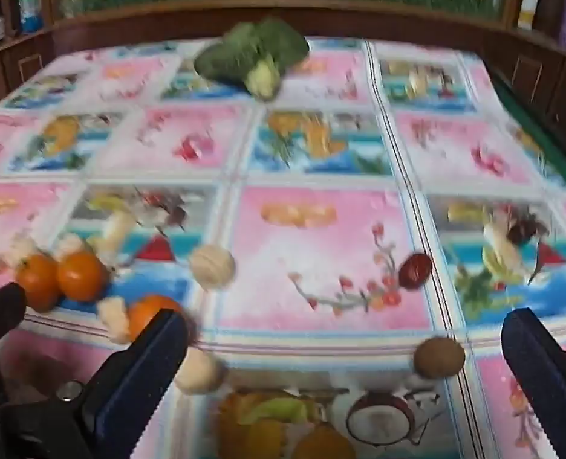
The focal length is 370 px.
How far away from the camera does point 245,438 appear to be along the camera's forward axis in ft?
0.508

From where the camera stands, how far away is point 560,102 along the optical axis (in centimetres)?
104.6

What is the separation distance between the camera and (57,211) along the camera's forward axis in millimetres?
274

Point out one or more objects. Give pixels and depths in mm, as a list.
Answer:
- dark red date (415, 272): 209 mm
- brown kiwi-like fruit (439, 356): 164 mm
- pale round fruit (211, 267): 212 mm

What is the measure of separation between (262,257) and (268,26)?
11.67 inches

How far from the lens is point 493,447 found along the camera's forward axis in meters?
0.138

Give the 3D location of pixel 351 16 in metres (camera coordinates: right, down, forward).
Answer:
(0.204, -0.700, 1.063)

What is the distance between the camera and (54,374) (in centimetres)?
17.2

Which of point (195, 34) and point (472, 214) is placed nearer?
point (472, 214)

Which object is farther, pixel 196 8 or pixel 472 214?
pixel 196 8

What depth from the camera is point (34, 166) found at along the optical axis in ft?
1.060

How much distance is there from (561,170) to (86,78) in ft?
2.156

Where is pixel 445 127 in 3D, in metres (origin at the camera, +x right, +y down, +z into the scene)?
(0.177, -0.112, 0.371)

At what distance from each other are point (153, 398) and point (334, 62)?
1.598 ft

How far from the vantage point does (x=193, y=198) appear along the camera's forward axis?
0.282m

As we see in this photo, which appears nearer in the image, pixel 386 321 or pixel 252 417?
pixel 252 417

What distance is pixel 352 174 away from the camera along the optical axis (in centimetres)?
30.2

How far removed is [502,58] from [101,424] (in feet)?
4.799
